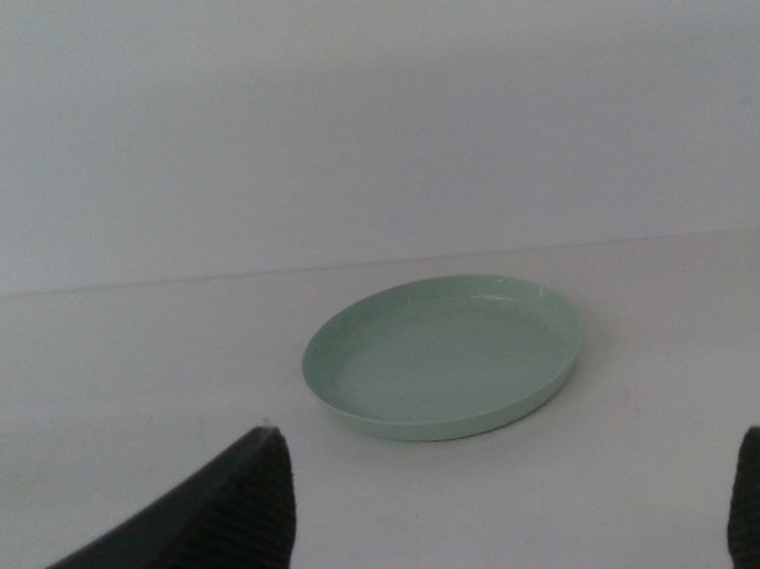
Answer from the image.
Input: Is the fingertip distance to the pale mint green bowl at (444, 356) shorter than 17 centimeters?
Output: No.
